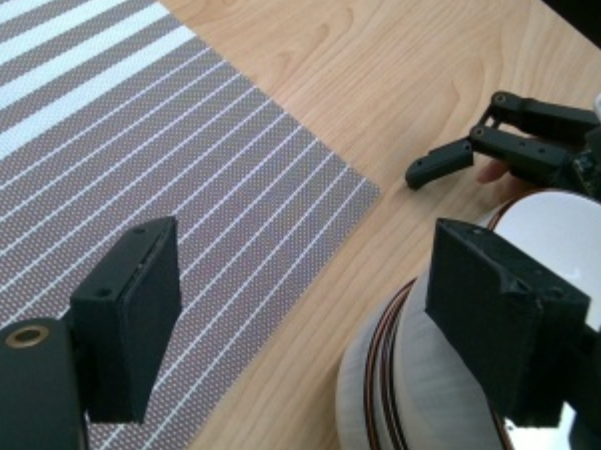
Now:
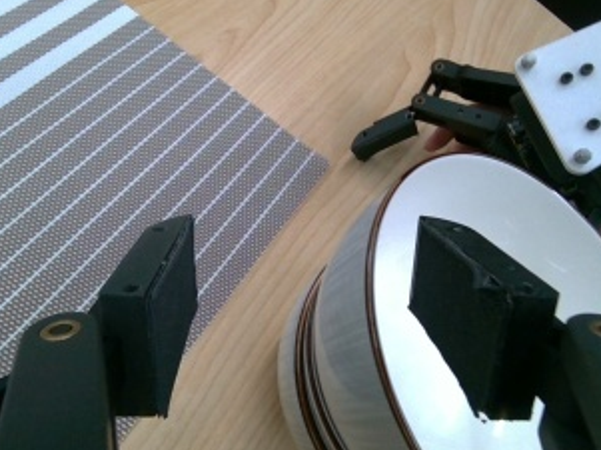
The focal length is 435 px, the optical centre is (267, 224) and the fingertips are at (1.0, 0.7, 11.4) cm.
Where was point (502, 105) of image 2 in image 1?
[565, 140]
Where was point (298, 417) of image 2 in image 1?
out of view
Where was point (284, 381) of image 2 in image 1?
[347, 416]
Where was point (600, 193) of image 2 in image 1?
out of view
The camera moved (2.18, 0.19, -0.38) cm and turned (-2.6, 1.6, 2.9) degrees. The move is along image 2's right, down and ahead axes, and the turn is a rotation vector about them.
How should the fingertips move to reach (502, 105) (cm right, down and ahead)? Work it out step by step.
Same point in image 1: (565, 140)
Lens distortion: small
Without the rotation = (565, 140) rotated by (2.6, -1.6, -2.9) degrees = (545, 106)
Disparity in x = 545 - 502 = 43 px
Pixels from centre = 545 - 267 = 278 px
Depth = (focal length × move right - pixels from centre × move ahead) / disparity = (435 × 2.18 - 278 × (-0.38)) / 43 = (948.3 - (-105.64)) / 43 = 1053.94 / 43 = 24.5 cm
Right of the camera = (x - centre x) × depth / focal length = (502 - 267) × 24.5 / 435 = 13.2 cm
Down from the camera = (y - centre y) × depth / focal length = (105 - 224) × 24.5 / 435 = -6.7 cm
Offset = (right, down, depth) - fingertips = (13.2, -6.7, 24.5) - (1.0, 0.7, 11.4) = (12.2, -7.4, 13.1) cm
Is that point where the fingertips would close? no
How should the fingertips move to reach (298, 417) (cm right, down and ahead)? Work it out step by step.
Same point in image 1: out of view, so can't triangulate
Estimated depth ≈ 15.2 cm
Right of the camera = (x - centre x) × depth / focal length = (298 - 267) × 15.2 / 435 = 1.1 cm
Down from the camera = (y - centre y) × depth / focal length = (417 - 224) × 15.2 / 435 = 6.7 cm
Offset = (right, down, depth) - fingertips = (1.1, 6.7, 15.2) - (1.0, 0.7, 11.4) = (0.1, 6.0, 3.8) cm
Is that point where the fingertips would close? no
